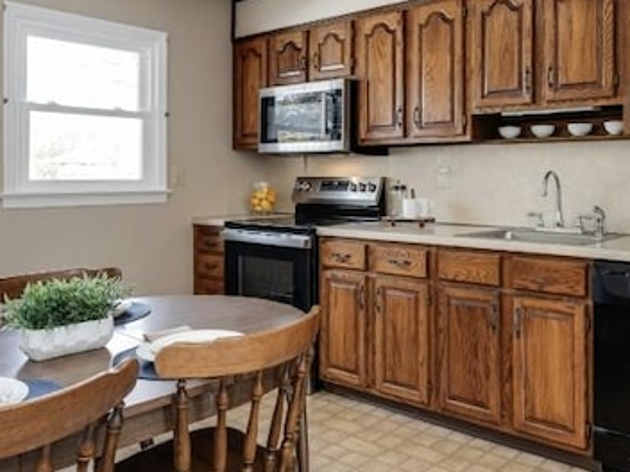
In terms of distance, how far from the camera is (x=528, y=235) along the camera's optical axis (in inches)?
124

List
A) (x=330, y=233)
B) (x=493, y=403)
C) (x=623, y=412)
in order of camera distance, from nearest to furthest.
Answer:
(x=623, y=412), (x=493, y=403), (x=330, y=233)

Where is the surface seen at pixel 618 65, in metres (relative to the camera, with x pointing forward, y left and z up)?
(2.71, -1.33, 0.75)

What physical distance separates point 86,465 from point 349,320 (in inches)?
93.9

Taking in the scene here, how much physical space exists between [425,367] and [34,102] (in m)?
2.66

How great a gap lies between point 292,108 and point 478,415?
90.0 inches

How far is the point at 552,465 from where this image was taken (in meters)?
2.70

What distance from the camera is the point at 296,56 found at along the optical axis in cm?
432

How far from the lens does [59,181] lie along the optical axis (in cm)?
405

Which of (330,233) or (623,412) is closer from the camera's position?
(623,412)

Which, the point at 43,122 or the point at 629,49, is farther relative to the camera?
the point at 43,122

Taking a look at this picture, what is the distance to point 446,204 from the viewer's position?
3.82 metres

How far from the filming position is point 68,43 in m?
4.07

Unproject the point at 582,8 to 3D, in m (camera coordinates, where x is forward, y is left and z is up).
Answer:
(2.83, -1.22, 1.04)

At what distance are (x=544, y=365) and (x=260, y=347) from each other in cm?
165

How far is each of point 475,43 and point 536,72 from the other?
1.32ft

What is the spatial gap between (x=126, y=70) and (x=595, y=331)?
3.29 meters

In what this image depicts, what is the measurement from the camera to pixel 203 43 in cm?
465

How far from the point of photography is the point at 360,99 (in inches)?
154

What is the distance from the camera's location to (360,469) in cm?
275

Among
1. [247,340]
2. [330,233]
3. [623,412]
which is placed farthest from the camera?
[330,233]

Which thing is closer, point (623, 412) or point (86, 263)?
point (623, 412)

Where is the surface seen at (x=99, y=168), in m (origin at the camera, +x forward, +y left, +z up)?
(4.25, 1.32, 0.42)
